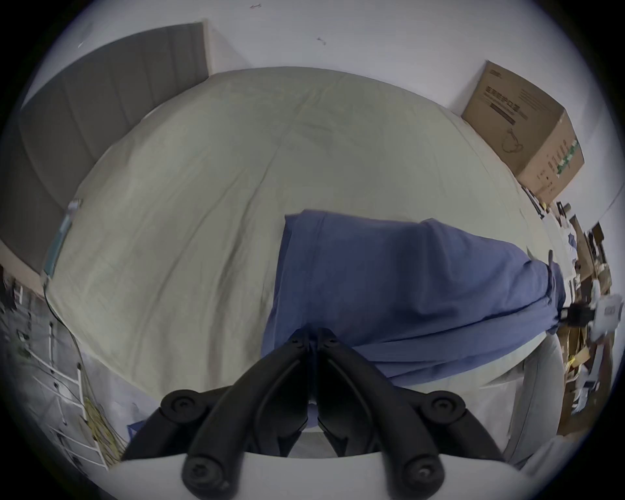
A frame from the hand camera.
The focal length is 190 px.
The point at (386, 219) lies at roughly 184 mm from the camera.
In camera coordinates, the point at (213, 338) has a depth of 111 mm.
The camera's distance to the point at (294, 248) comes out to 154 mm.
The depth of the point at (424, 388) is 110 mm.
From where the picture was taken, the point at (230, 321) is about 119 mm away.
